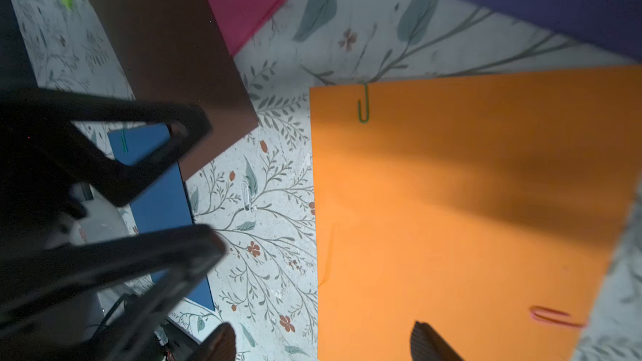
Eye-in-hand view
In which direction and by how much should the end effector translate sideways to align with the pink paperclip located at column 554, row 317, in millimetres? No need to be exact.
Right 115 millimetres
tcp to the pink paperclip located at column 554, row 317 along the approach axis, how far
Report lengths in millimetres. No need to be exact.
Approx. 24 millimetres
